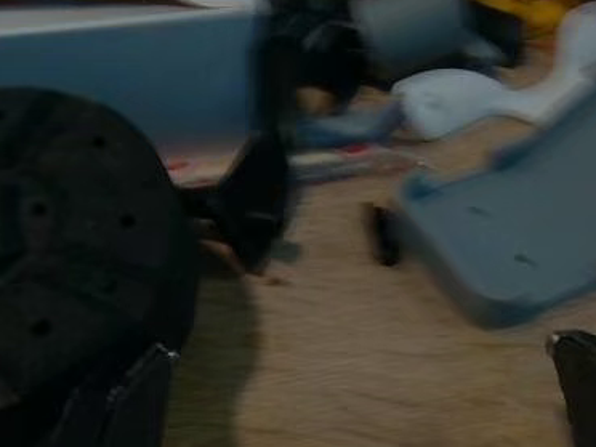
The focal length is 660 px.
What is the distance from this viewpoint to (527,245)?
16.5cm

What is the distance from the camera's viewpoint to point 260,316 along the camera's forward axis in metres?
0.15

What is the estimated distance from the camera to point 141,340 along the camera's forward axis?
0.347 feet

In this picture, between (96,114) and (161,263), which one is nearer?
(161,263)

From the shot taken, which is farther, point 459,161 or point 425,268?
point 459,161

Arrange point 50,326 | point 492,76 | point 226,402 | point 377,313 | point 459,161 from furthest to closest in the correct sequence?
point 492,76 > point 459,161 > point 377,313 > point 226,402 > point 50,326

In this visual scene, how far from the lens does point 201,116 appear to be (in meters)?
0.19

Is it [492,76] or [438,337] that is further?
[492,76]

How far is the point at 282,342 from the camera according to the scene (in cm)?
14.7

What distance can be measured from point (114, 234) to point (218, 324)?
1.64 inches

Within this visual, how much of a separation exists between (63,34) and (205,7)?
1.49 inches

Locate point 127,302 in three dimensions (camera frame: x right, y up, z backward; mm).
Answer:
(-28, -13, -107)

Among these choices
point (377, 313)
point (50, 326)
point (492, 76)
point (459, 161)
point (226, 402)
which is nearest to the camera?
point (50, 326)

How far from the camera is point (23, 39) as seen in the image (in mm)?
166

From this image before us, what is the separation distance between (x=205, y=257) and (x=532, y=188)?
91 mm

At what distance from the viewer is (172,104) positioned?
0.19 m

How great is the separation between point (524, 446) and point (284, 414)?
48 millimetres

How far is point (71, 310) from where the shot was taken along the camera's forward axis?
0.344 feet

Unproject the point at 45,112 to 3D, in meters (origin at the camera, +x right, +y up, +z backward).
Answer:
(-0.053, 0.023, -0.138)

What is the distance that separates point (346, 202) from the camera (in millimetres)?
186

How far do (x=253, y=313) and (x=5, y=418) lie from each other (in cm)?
6.8

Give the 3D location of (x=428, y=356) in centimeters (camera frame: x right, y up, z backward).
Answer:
(2.9, -2.9, -14.3)
